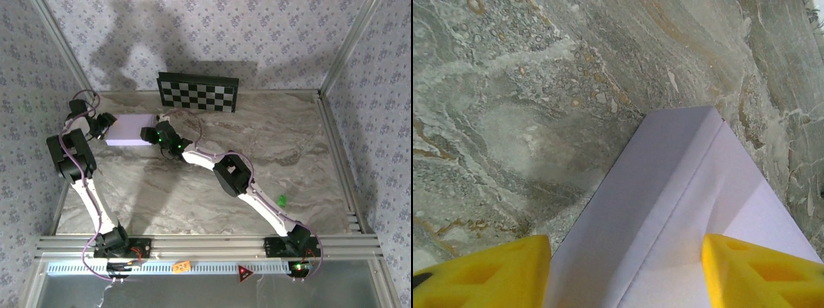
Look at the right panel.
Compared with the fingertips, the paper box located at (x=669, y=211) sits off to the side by 0.015 meters right.
